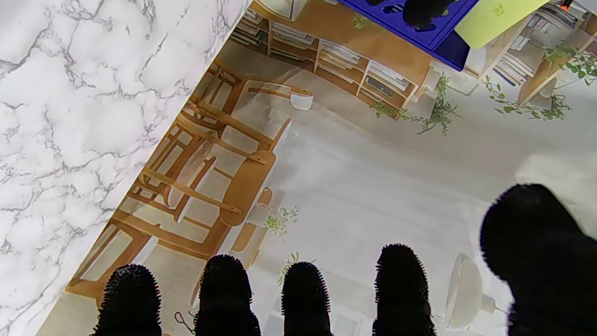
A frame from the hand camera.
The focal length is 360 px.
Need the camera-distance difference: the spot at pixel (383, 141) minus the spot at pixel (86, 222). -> About 0.440 m.
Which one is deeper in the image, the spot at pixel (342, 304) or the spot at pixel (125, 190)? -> The spot at pixel (342, 304).
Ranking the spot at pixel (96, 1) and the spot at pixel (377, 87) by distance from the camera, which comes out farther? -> The spot at pixel (377, 87).
